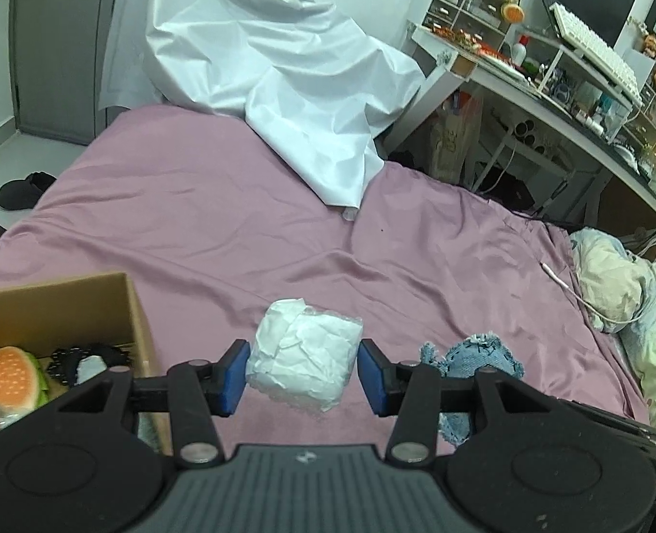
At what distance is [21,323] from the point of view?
185 millimetres

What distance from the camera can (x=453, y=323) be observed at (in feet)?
1.265

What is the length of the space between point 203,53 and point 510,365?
2.075 ft

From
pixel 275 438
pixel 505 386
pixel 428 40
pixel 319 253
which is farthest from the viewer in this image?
pixel 428 40

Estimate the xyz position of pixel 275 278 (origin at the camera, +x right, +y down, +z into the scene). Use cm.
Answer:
(-5.3, 1.2, 36.0)

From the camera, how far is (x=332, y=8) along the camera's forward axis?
0.735 metres

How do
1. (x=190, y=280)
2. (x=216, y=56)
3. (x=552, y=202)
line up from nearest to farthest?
(x=190, y=280)
(x=216, y=56)
(x=552, y=202)

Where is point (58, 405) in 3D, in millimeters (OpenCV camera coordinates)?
(-63, 34, 63)

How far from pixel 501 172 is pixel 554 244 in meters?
0.537

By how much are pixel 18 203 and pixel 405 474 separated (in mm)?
1220

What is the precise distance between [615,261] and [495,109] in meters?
0.596

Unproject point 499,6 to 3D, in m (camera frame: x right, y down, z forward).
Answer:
(0.435, -0.632, 0.638)

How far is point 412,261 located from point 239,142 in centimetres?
29.9

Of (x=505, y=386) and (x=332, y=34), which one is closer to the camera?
(x=505, y=386)

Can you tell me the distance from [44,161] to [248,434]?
129.3cm

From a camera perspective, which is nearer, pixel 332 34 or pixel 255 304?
pixel 255 304

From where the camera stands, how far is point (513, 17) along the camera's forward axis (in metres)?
0.634

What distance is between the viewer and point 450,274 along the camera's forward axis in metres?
0.439

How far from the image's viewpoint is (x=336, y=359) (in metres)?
0.134

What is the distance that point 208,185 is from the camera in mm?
423

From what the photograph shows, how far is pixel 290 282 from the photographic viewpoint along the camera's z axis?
364 mm

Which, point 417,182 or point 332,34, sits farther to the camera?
point 332,34

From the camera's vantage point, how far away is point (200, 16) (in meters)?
0.520
